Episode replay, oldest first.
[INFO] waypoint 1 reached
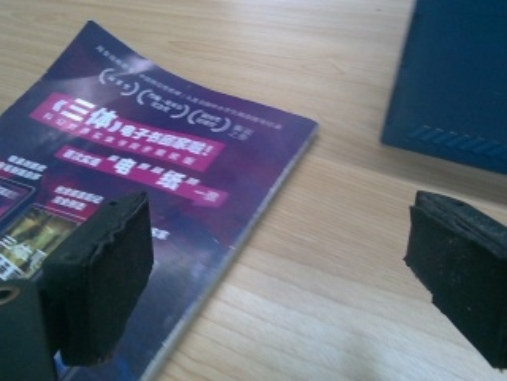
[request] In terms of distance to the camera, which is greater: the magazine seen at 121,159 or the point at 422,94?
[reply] The magazine seen at 121,159
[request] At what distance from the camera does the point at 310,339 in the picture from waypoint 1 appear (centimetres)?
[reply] 13.9 cm
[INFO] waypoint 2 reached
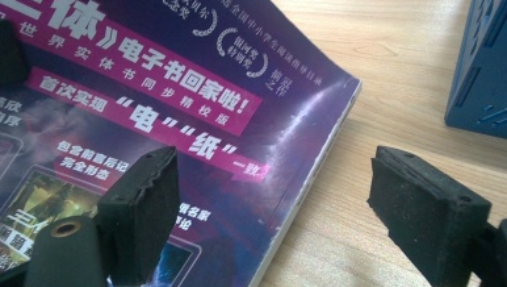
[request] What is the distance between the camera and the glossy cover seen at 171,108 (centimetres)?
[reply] 13.4 cm
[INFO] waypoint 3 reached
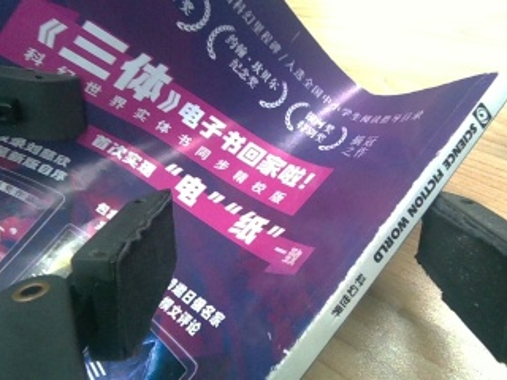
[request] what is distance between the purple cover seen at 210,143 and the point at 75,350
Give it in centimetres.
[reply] 11.3 cm
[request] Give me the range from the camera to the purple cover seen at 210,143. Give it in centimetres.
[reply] 15.0 cm
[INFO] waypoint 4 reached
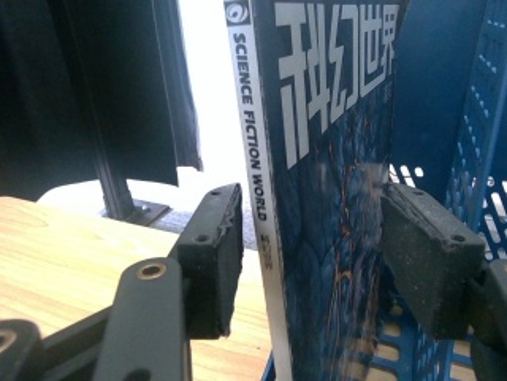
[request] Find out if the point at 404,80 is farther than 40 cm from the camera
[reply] No
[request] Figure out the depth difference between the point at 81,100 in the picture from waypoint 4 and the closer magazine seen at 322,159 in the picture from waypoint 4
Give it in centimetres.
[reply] 128.5 cm
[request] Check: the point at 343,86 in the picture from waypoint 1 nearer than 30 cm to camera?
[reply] Yes
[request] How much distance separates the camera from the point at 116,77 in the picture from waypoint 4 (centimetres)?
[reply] 136.6 cm
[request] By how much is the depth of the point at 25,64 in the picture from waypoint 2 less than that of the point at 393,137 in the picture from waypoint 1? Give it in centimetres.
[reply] 7.6 cm
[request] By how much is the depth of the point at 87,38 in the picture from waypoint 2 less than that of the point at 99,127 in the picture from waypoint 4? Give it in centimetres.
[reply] 130.9 cm
